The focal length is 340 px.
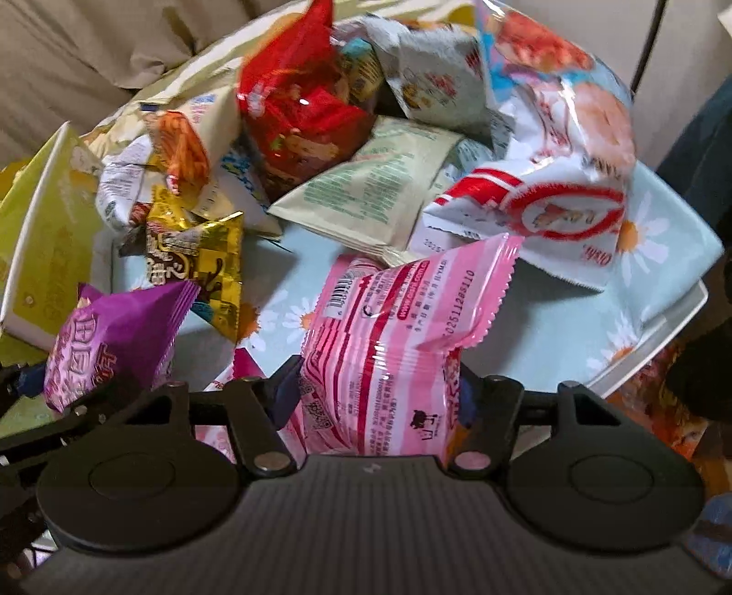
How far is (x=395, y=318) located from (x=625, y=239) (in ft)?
0.451

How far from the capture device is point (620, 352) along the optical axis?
134mm

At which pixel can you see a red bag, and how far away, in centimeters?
(298, 119), 16.1 centimeters

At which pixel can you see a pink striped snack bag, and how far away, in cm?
(394, 348), 10.1 cm

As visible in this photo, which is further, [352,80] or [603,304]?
[352,80]

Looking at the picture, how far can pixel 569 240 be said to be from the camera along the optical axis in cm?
12.6

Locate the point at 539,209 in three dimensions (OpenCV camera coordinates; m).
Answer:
(0.061, -0.027, 0.110)

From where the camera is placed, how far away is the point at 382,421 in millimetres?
99

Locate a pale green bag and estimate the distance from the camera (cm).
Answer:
(380, 192), 14.8 cm

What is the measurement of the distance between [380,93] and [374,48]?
1.31 inches

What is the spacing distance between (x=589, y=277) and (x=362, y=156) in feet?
0.416

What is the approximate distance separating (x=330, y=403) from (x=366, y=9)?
0.979m

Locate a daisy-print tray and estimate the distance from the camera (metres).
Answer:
(659, 330), 0.125 metres

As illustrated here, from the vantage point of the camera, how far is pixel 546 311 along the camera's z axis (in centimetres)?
15.9

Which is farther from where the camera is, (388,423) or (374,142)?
(374,142)

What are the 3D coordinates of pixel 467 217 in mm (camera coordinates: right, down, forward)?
(34, -24, 116)

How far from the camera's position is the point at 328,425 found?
0.109 meters

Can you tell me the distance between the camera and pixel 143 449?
50mm

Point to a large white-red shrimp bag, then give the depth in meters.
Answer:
(558, 183), 0.099 meters

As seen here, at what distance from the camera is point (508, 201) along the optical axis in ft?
0.358

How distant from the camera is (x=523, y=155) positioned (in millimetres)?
112

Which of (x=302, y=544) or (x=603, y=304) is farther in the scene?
(x=603, y=304)
